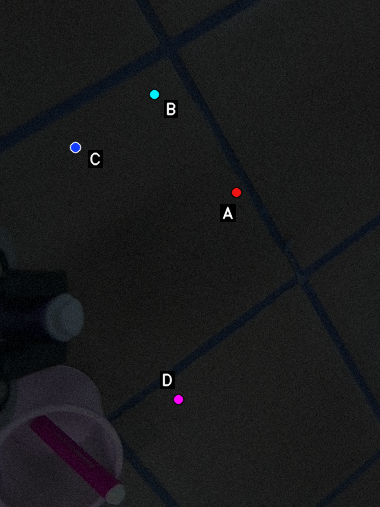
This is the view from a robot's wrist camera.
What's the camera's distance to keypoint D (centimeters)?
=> ~45.0 cm
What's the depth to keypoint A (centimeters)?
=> ~44.7 cm
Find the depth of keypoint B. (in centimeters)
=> ~41.6 cm
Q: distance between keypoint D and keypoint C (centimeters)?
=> ~24.9 cm
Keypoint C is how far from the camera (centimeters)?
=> ~40.0 cm
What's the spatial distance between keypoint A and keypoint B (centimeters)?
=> ~11.3 cm
